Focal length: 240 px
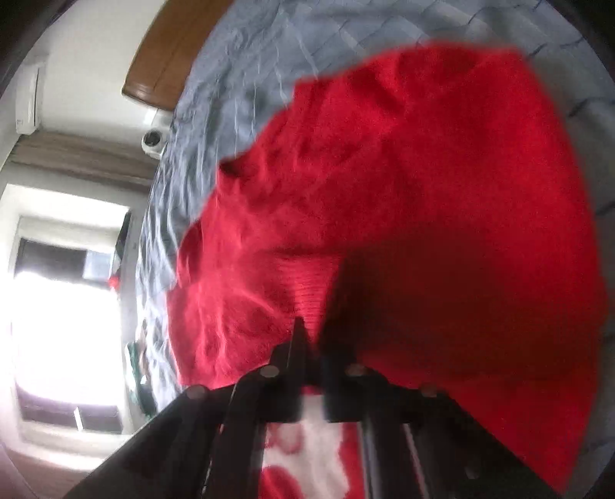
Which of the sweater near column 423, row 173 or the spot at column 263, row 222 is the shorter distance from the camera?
the sweater near column 423, row 173
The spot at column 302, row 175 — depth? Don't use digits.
six inches
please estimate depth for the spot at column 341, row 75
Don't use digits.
five inches
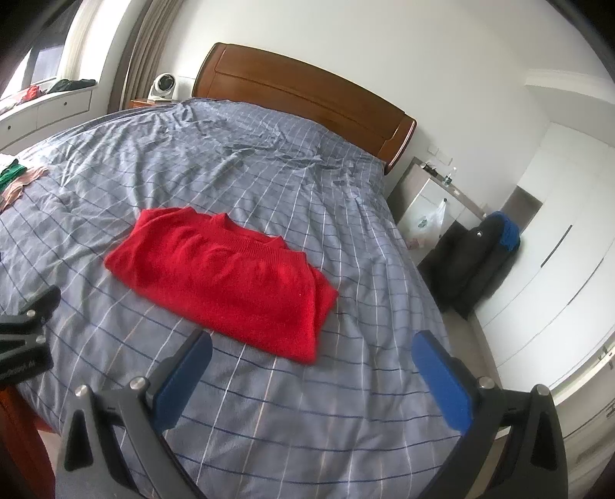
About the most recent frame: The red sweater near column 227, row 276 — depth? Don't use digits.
fourteen inches
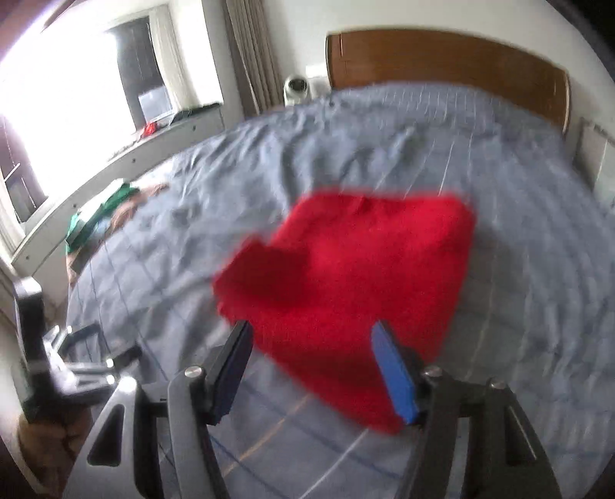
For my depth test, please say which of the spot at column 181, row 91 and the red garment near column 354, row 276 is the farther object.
the spot at column 181, row 91
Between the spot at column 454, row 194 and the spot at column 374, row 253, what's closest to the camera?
the spot at column 374, row 253
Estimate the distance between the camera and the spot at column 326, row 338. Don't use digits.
seven inches
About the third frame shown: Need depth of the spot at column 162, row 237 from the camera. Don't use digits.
thirteen inches
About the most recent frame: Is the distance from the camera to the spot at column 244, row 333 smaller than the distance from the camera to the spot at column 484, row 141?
yes
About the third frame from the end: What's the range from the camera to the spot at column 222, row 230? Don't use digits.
nine inches
